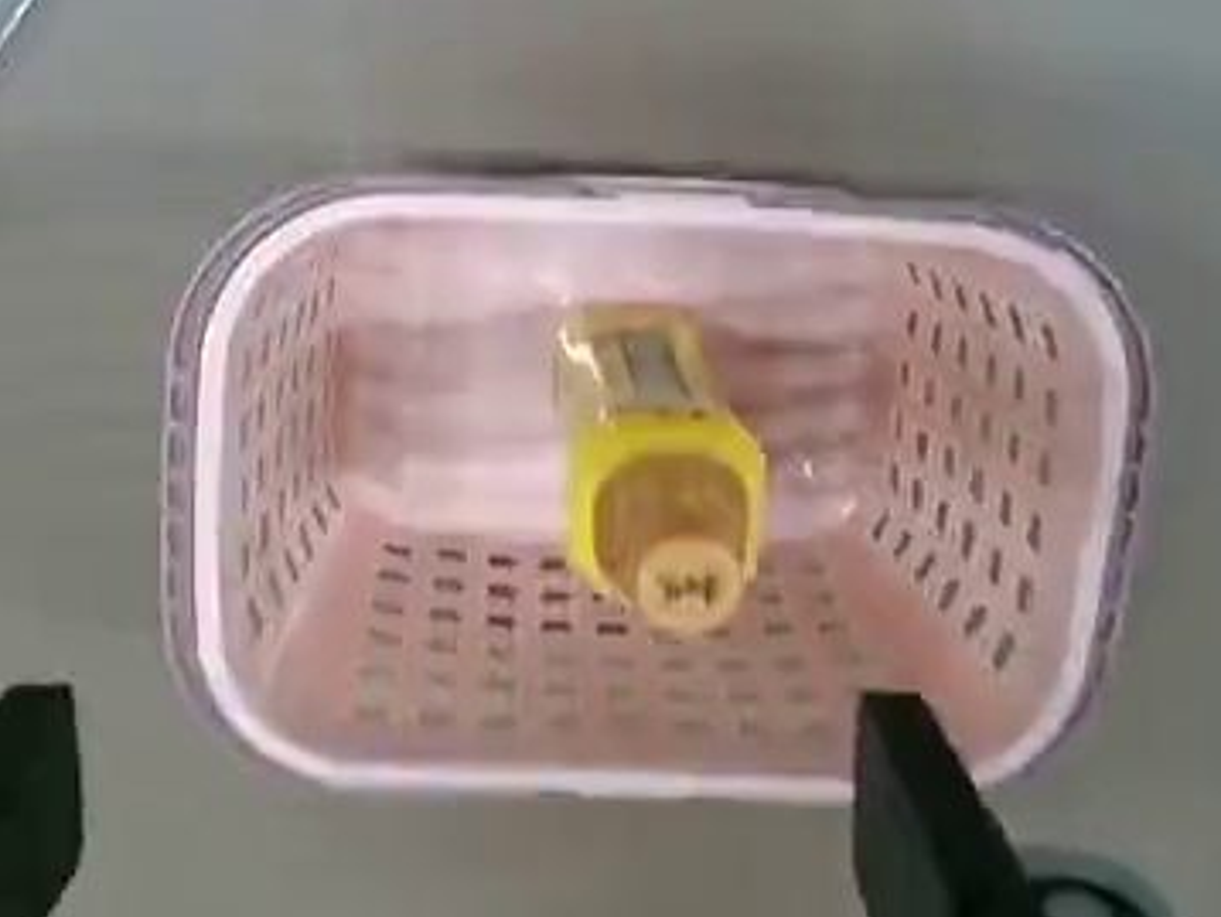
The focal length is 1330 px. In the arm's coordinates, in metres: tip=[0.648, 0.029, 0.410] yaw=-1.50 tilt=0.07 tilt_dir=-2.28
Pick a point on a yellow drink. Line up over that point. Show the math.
Yellow drink: at (666, 492)
Spot straight below the gripper: (490, 231)
Error right in the picture ≈ 0.051 m
Error up in the picture ≈ -0.053 m
Picture right, in the arm's axes = (cos(yaw), sin(yaw)) = (cos(-1.50), sin(-1.50)) = (0.071, -0.997)
Picture up, in the arm's axes = (-sin(yaw), cos(yaw)) = (0.997, 0.071)
Move = error right * picture right + error up * picture up = 0.051 * (0.071, -0.997) + (-0.053) * (0.997, 0.071) = (-0.049, -0.055) m
New position = tip + move = (0.648, 0.029) + (-0.049, -0.055) = (0.599, -0.026) m
Length of the move = sqrt((-0.049)^2 + (-0.055)^2) = 0.074 m
Lined up to begin with (within 0.02 m)? 0.074 >= 0.02, so no
